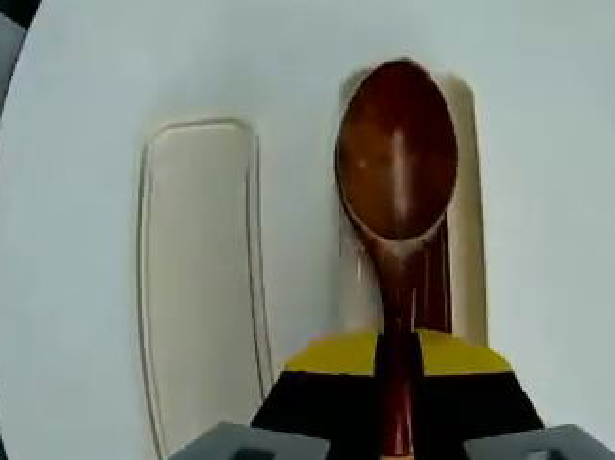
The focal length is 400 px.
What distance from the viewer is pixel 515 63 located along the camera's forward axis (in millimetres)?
160

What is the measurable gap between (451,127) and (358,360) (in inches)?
3.33

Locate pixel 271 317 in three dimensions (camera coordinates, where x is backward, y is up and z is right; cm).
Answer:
(-15.3, -3.4, -1.5)

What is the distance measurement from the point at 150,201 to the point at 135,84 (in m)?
0.065

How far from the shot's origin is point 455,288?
0.467ft

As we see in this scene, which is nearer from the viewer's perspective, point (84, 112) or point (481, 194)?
point (481, 194)

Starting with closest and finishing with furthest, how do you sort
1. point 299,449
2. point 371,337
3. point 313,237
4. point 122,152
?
point 299,449 → point 371,337 → point 313,237 → point 122,152

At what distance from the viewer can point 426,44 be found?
168 mm

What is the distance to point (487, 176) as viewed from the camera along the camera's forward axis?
0.152 metres

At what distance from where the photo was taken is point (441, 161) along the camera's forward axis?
5.05 inches

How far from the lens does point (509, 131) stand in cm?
15.4

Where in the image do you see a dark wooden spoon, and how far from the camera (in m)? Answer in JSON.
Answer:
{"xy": [398, 167], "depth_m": 0.131}

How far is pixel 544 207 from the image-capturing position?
0.478 ft

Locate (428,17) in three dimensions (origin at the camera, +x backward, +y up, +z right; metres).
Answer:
(-0.171, 0.104, 0.058)

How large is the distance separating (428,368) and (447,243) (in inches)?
2.71

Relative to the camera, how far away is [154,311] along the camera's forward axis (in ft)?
0.523

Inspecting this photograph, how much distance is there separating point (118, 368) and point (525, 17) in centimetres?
26.2

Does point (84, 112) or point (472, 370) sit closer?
point (472, 370)
